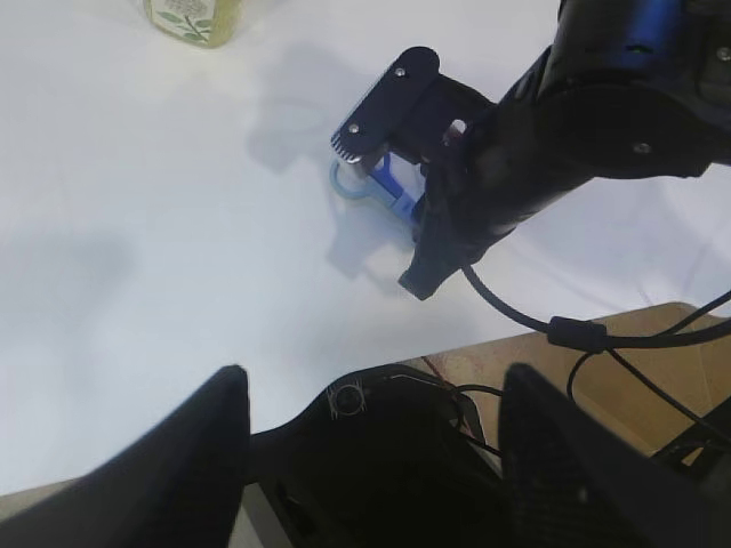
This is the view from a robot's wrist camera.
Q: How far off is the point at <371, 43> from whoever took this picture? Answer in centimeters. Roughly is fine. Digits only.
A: 44
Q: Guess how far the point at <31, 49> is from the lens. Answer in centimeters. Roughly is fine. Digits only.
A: 36
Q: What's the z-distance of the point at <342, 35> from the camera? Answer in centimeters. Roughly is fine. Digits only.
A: 43
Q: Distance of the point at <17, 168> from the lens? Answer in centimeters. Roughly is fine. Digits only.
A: 35
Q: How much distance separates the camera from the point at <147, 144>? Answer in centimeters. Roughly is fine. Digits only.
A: 38
